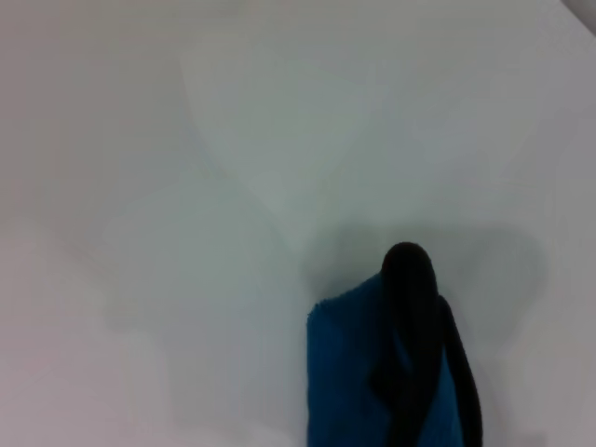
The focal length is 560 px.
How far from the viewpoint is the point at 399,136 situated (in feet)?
0.75

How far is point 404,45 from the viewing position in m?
0.23

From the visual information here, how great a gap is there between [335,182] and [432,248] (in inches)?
1.81

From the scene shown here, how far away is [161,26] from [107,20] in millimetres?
20

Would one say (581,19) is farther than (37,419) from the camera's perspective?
Yes

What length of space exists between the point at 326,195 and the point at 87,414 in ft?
0.37

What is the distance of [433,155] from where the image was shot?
228mm

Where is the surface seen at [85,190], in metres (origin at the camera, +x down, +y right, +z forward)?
(-0.012, -0.078, 0.202)

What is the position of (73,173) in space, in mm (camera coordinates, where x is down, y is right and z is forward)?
(-18, -82, 202)

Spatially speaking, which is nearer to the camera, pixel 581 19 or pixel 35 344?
pixel 35 344

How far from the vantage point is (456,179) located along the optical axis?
22.8 cm

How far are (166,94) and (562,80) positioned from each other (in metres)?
0.17

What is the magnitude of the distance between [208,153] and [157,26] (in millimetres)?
53

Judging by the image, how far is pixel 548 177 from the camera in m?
0.24

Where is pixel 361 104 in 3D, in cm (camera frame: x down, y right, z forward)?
(-4.9, 2.3, 22.8)

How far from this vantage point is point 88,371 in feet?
0.63

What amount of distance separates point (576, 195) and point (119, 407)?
0.20 metres

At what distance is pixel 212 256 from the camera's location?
20.6 cm

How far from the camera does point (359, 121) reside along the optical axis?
0.743 ft

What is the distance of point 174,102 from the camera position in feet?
0.70

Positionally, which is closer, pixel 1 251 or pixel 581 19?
pixel 1 251
